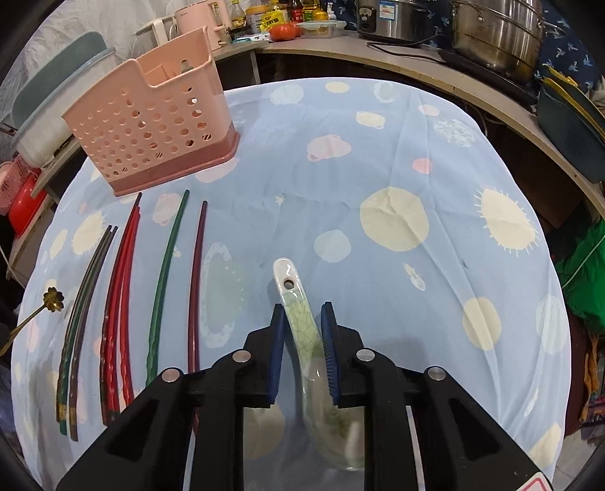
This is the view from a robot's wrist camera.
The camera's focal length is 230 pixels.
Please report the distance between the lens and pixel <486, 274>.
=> 12.5 centimeters.
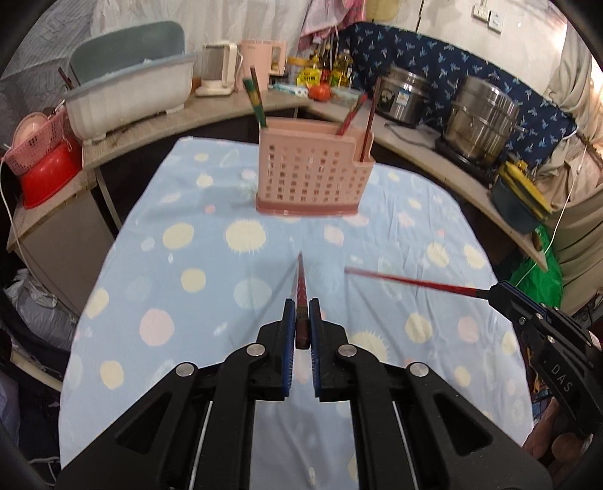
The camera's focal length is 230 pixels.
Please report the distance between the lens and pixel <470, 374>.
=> 23.0 centimeters.
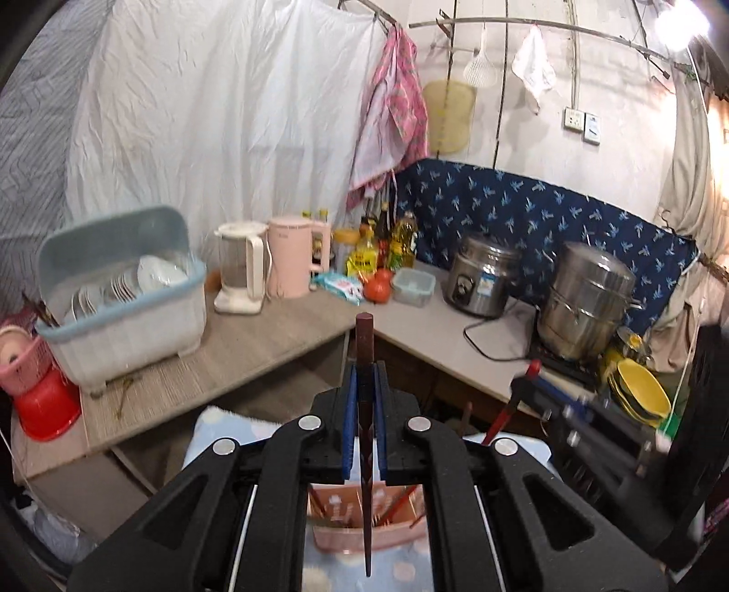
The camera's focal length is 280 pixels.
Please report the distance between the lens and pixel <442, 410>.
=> 100.5 centimeters.
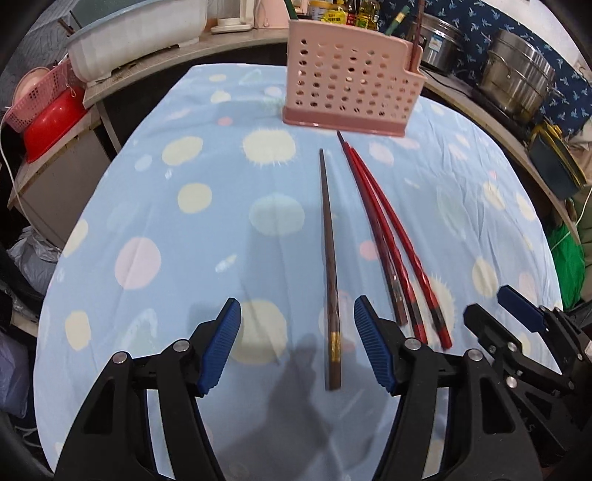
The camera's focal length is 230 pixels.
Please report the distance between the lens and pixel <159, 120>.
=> 26.5 centimeters.
